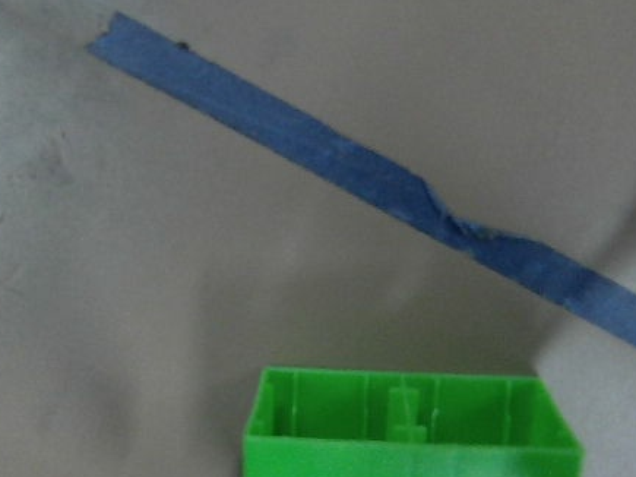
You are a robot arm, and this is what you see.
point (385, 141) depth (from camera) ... 5.6 in
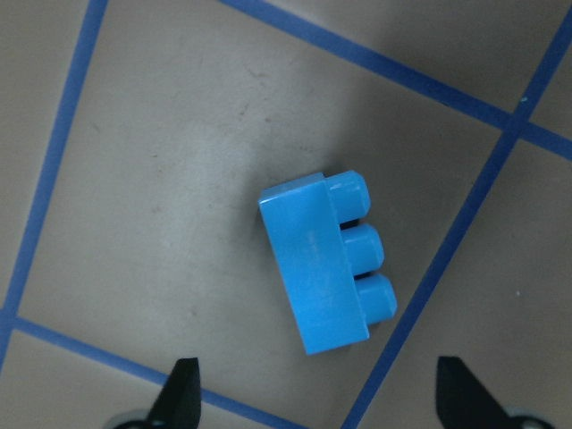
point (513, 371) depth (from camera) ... 10.8 in
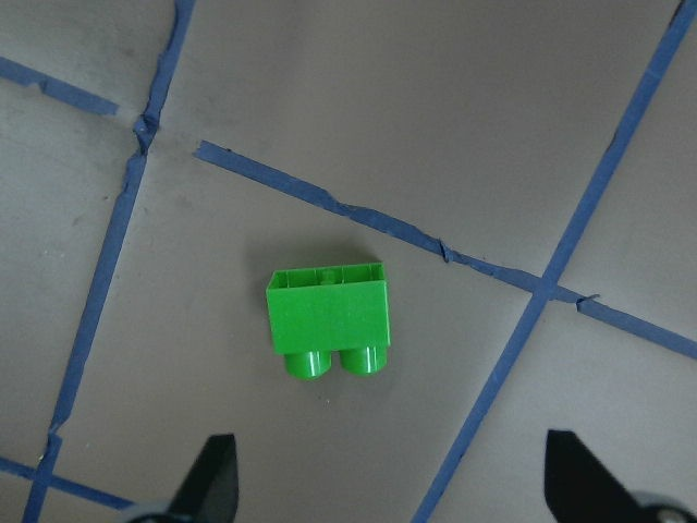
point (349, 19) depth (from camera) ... 10.1 in
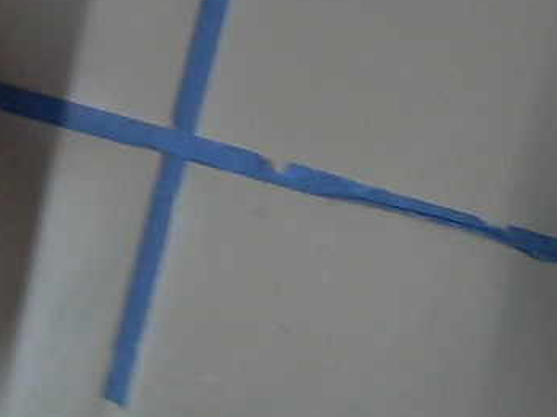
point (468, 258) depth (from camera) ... 11.4 in
